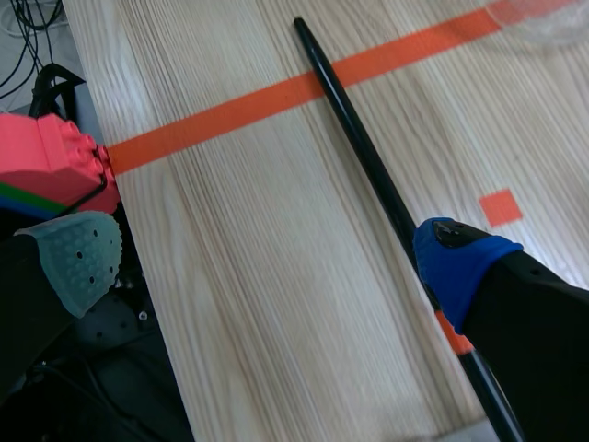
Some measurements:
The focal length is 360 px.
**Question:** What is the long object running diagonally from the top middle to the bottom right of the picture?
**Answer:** A thin black rod

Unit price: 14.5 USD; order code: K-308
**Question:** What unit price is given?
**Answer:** 14.5 USD

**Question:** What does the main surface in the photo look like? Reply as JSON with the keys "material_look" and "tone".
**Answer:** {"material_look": "wood grain", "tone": "light"}

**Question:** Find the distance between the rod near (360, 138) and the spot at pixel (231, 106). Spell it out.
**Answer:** Three inches

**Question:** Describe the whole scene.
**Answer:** A camera looks down on a light wood-grain surface marked with orange tape, with a long black rod lying across it. Two dark gripper fingers reach in from the sides, one with a blue tip and the other with a pale teal, dotted tip. Off the left edge of the surface there is a bright pinkish-red object, and some dark cables are visible in the upper left corner.

